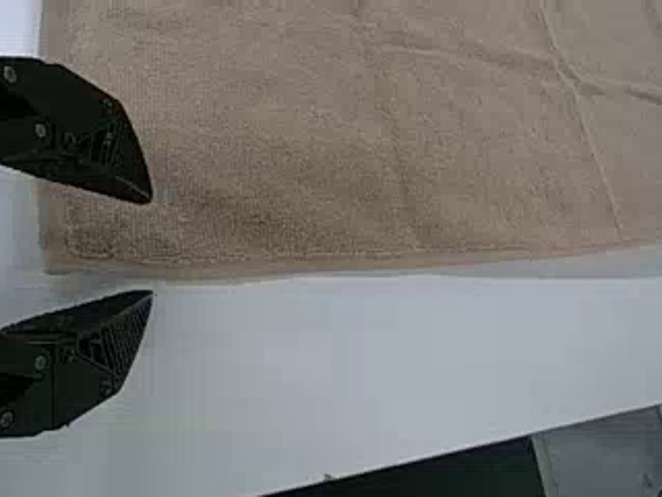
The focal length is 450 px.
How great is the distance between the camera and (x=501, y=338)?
0.299 meters

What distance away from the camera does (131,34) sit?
27.4 cm

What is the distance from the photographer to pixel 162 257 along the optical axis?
0.229 m

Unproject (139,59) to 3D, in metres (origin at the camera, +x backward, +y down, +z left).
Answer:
(-0.268, -0.117, 0.118)

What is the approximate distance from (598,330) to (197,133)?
312 millimetres

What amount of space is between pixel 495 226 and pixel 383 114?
112 mm

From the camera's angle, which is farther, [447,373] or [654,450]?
[654,450]

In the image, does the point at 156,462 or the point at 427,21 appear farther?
the point at 427,21

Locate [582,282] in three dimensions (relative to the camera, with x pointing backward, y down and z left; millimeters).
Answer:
(-347, 26, -189)

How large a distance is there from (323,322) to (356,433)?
0.202ft

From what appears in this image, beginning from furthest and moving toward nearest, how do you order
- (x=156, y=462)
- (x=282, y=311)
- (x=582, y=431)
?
(x=582, y=431) → (x=282, y=311) → (x=156, y=462)

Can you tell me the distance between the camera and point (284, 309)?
0.815 ft

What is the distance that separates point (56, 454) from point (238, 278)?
11.4 cm

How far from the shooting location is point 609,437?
53.15 inches

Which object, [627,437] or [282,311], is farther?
[627,437]

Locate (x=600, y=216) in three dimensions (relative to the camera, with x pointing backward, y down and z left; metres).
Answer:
(-0.377, -0.026, -0.220)

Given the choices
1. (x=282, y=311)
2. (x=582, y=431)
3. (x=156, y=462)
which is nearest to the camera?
(x=156, y=462)

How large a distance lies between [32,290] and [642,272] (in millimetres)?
434

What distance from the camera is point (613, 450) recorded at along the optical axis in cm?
133.9

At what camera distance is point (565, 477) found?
1.243 meters

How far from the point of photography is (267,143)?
10.84 inches

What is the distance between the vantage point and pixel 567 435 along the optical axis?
1.292 metres

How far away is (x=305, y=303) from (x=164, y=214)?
0.301ft
